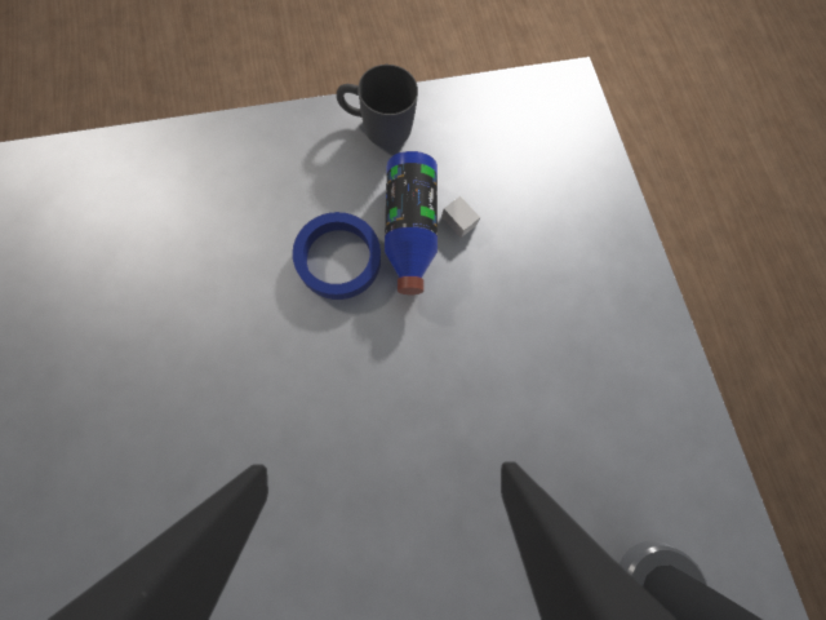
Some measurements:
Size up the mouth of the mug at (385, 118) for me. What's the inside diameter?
67 mm
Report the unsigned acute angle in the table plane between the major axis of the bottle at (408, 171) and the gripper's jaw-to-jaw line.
89 degrees
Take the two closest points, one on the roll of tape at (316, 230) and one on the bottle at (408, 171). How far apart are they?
5 mm
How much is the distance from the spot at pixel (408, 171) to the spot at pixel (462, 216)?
85 mm
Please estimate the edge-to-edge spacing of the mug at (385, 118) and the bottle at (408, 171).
42 mm
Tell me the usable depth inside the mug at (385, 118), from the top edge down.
60 mm
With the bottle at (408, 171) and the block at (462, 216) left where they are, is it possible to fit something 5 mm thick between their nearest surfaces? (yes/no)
yes
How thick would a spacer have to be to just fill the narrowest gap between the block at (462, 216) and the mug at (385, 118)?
108 mm
